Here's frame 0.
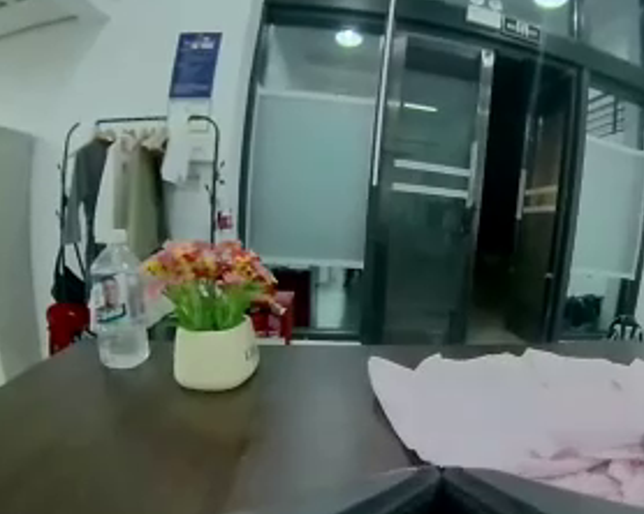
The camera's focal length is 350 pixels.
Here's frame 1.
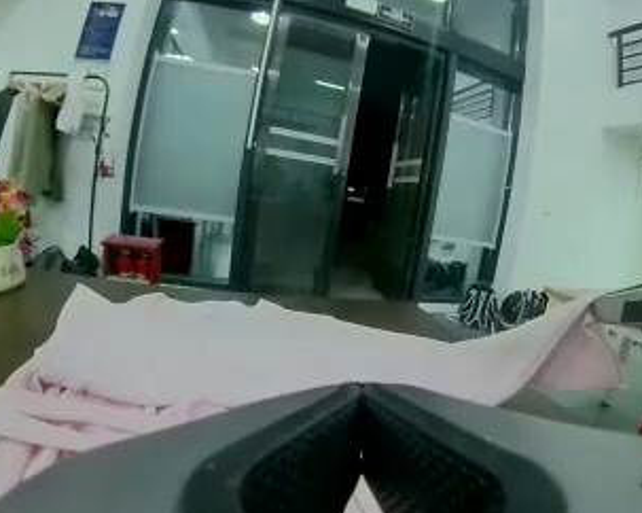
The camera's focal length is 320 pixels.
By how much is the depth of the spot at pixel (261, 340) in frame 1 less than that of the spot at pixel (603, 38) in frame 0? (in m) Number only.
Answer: 1.82
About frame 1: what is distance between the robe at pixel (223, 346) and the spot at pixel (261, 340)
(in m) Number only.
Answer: 0.06
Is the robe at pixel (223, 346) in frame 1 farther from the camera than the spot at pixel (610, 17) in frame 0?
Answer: No
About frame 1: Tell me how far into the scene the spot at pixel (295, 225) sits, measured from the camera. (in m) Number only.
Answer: 2.65
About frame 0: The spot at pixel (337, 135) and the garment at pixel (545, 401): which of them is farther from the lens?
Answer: spot at pixel (337, 135)
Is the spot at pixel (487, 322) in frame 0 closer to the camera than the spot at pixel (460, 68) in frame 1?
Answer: No
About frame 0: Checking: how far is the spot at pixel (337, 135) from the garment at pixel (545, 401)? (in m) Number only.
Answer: 2.43
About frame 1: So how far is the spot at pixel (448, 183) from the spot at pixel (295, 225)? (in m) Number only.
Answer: 1.50
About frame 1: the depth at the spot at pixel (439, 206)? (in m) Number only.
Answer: 2.90
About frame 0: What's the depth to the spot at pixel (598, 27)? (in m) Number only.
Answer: 2.28
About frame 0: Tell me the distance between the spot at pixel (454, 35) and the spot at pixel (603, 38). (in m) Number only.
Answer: 1.56
